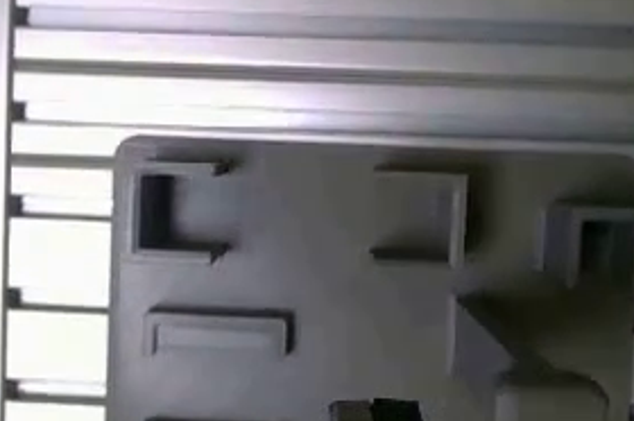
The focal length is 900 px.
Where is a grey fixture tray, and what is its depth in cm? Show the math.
Position in the image: (324, 252)
Edge pixels: (114, 324), (633, 342)
Span in pixels = sqrt((633 - 114)^2 + (342 - 324)^2) = 519 px
Actual span ≈ 21.4 cm
Depth = focal length * actual span / span in pixels = 900 * 21.4 / 519 = 37.1 cm
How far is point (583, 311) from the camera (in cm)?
36.8
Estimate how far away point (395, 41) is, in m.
0.37
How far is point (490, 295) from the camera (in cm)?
36.7
